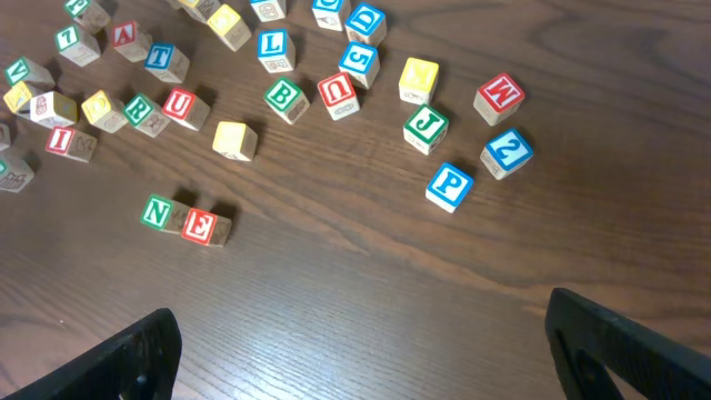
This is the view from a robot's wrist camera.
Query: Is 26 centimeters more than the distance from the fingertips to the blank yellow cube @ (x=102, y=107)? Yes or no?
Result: no
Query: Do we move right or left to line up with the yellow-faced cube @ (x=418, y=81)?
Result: Relative to the end effector, the yellow-faced cube @ (x=418, y=81) falls on the right.
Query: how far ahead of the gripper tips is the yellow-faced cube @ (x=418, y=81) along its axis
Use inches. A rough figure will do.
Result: In the pointing direction, the distance still to close between the jaws and the yellow-faced cube @ (x=418, y=81) is 11 inches.
